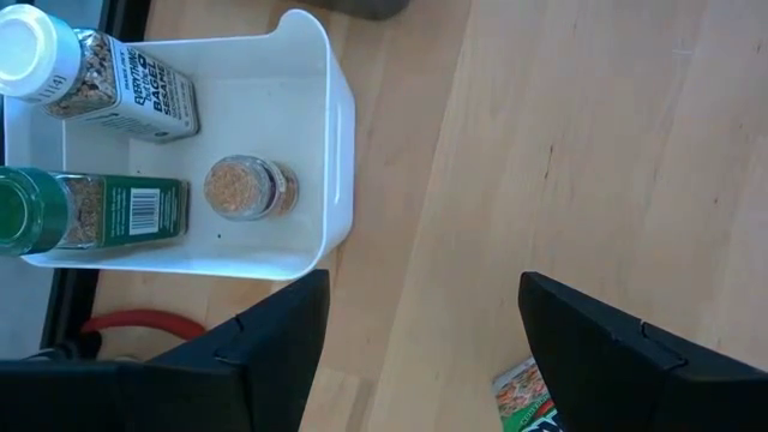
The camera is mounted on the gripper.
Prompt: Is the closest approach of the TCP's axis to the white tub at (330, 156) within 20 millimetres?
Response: Nope

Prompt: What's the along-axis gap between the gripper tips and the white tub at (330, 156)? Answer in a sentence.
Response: Along the gripper's pointing direction, the white tub at (330, 156) lies ahead of the fingertips by 103 millimetres.

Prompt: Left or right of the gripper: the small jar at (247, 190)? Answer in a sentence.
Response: For alignment with the small jar at (247, 190), the direction of travel is left.

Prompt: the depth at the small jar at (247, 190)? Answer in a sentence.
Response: The distance between the lens and the small jar at (247, 190) is 221 millimetres.

